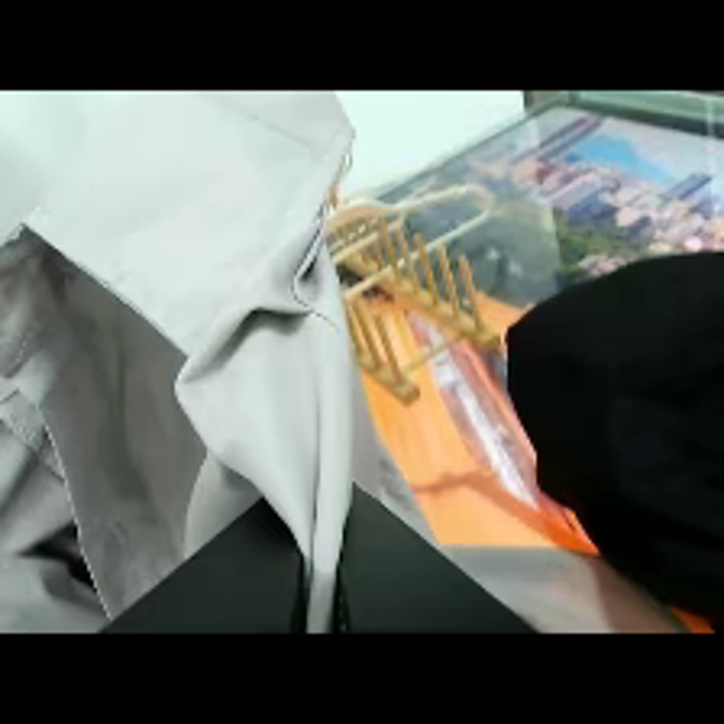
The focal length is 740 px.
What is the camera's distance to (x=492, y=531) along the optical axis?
57.6 centimetres

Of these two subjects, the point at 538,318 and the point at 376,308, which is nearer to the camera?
the point at 538,318

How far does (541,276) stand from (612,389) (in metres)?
0.37

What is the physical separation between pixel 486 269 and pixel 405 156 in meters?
0.44

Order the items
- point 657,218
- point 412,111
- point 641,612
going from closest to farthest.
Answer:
1. point 641,612
2. point 657,218
3. point 412,111

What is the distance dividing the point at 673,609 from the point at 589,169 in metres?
0.75

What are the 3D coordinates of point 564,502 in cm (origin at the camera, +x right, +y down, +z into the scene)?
(18.8, 7.6, 55.8)

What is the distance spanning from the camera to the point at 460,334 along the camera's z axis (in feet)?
2.67

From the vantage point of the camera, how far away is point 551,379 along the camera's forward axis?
0.56 m

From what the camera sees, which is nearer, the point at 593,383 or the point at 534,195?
the point at 593,383

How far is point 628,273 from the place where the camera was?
594 mm

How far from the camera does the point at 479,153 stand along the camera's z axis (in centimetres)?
120.2

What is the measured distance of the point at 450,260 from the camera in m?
0.95

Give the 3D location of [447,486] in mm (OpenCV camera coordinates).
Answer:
(114, 72, 631)

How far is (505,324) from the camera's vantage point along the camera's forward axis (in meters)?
0.80

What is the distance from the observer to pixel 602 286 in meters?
0.60

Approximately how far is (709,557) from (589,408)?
0.426 ft

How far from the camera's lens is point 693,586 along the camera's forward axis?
1.439ft

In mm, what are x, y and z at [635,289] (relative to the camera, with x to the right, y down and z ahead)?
(248, -87, 573)

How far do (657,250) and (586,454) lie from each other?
416 mm

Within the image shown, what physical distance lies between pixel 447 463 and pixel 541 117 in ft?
2.71

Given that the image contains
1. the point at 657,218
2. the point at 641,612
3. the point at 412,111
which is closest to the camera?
the point at 641,612
